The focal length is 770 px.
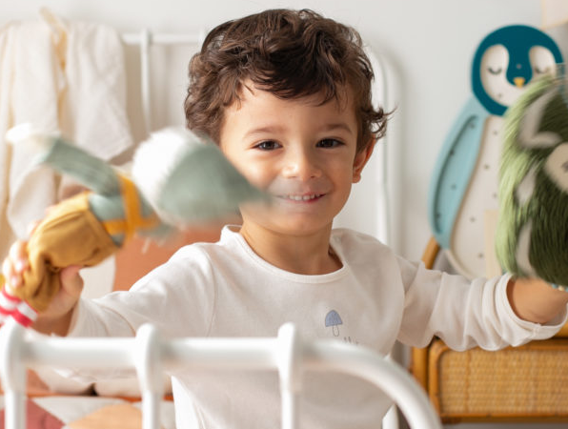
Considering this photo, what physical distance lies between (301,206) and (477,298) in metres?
0.27

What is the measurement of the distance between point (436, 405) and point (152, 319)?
918 mm

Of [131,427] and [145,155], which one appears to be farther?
[131,427]

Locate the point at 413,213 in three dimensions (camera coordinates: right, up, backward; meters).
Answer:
(0.32, 0.00, -1.90)

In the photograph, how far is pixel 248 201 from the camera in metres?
0.58

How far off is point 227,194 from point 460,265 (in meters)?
1.29

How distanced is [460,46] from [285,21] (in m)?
1.06

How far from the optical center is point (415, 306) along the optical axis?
990mm

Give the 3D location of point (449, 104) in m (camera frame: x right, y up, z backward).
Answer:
(0.40, 0.27, -1.88)

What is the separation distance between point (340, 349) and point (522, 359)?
1103mm

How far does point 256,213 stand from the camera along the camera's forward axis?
0.80 meters

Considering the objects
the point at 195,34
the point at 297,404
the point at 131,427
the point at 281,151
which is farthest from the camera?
the point at 195,34

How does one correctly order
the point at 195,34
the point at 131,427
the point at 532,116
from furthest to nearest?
the point at 195,34 → the point at 131,427 → the point at 532,116

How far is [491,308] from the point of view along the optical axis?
0.90m

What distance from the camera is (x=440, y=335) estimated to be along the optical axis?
38.9 inches

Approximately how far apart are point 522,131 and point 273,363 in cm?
30

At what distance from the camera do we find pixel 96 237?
559 mm

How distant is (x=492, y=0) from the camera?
73.7 inches

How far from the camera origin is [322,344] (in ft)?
1.66

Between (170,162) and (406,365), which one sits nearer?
(170,162)

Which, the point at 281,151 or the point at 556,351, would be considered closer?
the point at 281,151

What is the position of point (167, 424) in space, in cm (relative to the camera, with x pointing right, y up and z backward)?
(-20, -36, -132)

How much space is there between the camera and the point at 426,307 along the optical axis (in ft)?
3.23
